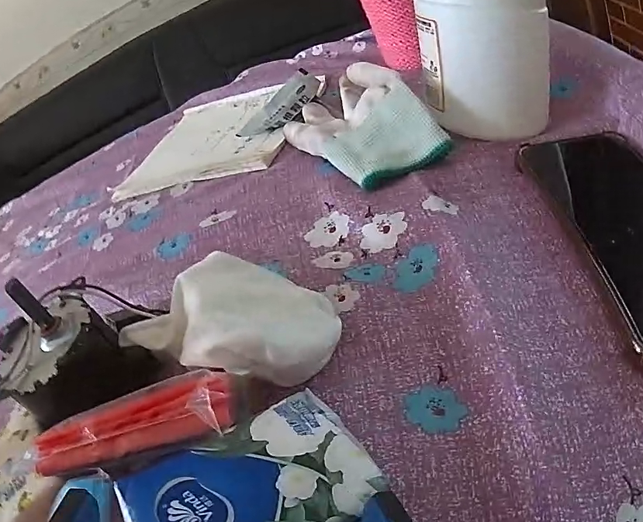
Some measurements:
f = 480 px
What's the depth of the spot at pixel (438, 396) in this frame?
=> approximately 6.6 inches
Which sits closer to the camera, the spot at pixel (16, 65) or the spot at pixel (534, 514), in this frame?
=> the spot at pixel (534, 514)
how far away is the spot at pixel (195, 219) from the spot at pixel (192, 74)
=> approximately 46.5 inches
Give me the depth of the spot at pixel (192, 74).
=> approximately 53.0 inches
